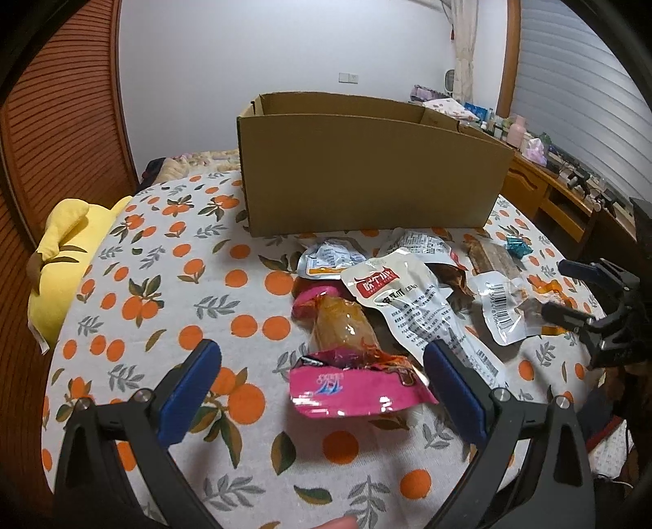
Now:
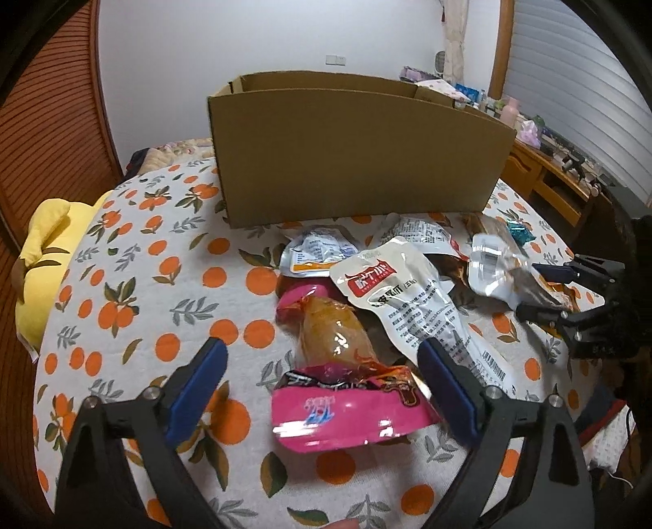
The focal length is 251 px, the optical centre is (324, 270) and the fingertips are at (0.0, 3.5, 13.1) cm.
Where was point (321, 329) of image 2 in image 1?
[332, 320]
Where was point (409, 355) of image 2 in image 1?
[410, 349]
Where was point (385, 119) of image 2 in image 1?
[391, 143]
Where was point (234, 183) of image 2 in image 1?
[256, 196]
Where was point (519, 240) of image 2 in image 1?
[517, 253]
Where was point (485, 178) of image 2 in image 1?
[484, 196]
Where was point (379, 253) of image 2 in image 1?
[385, 261]
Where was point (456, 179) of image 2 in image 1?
[457, 197]
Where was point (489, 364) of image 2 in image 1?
[483, 361]
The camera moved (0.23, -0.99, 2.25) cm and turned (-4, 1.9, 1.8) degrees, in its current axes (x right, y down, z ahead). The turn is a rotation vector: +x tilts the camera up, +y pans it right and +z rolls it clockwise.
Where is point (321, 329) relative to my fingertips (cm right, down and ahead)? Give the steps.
Same point in image 1: (332, 320)
Lens distortion: small
With the camera's turn undone = (332, 320) rotated by (4, -1.9, -1.8) degrees = (325, 302)
Disparity in y = 302 - 329 = -27 px
Pixels from centre = 302 - 270 = 32 px
Depth = (focal length · move down - pixels from centre · move ahead) / disparity = (251 · (-0.99) - 32 · 2.25) / (-27) = (-248.49 - 72) / (-27) = -320.49 / (-27) = 11.9 cm
Right of the camera = (x - centre x) · depth / focal length = (321 - 324) · 11.9 / 251 = -0.1 cm
Down from the camera = (y - centre y) · depth / focal length = (329 - 270) · 11.9 / 251 = 2.8 cm
From the fingertips = (right, down, depth) - fingertips = (-0.1, 2.8, 11.9) - (0.0, 3.5, 13.1) = (-0.1, -0.7, -1.2) cm
Between the fingers? yes
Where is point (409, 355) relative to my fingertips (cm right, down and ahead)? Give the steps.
Same point in image 1: (410, 349)
Lens distortion: small
With the camera's turn undone = (410, 349) rotated by (4, -1.9, -1.8) degrees = (401, 327)
Disparity in y = 327 - 355 = -28 px
Pixels from centre = 327 - 270 = 57 px
Depth = (focal length · move down - pixels from centre · move ahead) / disparity = (251 · (-0.99) - 57 · 2.25) / (-28) = (-248.49 - 128.25) / (-28) = -376.74 / (-28) = 13.5 cm
Right of the camera ≈ 5.0 cm
Down from the camera ≈ 4.9 cm
From the fingertips = (right, down, depth) - fingertips = (5.0, 4.9, 13.5) - (0.0, 3.5, 13.1) = (5.0, 1.4, 0.4) cm
Between the fingers? maybe
